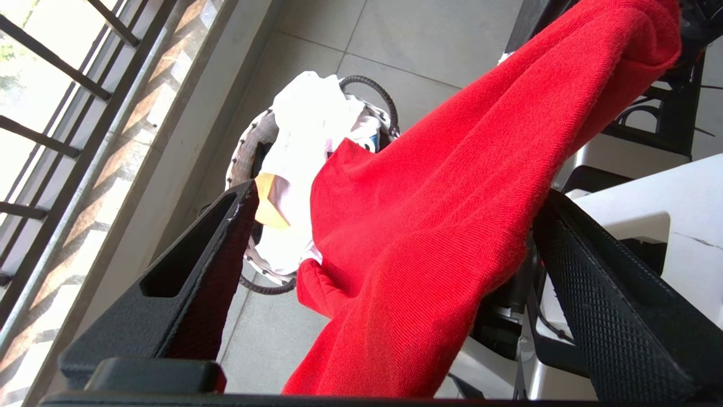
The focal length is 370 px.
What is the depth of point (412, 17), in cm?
115.0
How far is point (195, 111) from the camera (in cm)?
88.1
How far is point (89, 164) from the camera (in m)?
0.738
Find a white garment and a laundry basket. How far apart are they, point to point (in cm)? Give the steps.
White garment: pixel (317, 115), depth ≈ 69.3 cm
Laundry basket: pixel (260, 134), depth ≈ 72.8 cm
Difference in the image plane ≈ 12.3 cm
Depth difference = 72.8 − 69.3 = 3.5 cm
Total distance = √(difference in the image plane² + depth difference²) = √(12.3² + 3.5²) = 12.8 cm
